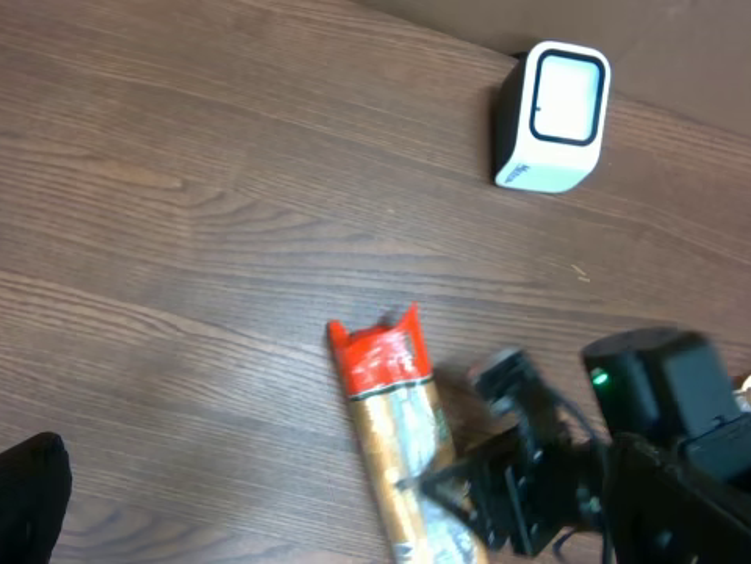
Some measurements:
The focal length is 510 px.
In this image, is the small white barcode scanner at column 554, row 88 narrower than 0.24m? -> Yes
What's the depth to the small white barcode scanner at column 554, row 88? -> 47.4cm
